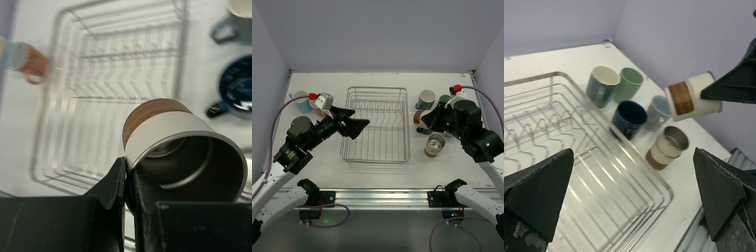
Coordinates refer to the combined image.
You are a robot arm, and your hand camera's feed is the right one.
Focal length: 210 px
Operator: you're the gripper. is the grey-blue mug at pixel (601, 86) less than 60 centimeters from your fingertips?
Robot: yes
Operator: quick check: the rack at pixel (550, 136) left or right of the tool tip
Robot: left
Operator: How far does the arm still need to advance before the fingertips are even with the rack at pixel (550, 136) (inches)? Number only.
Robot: 9.4
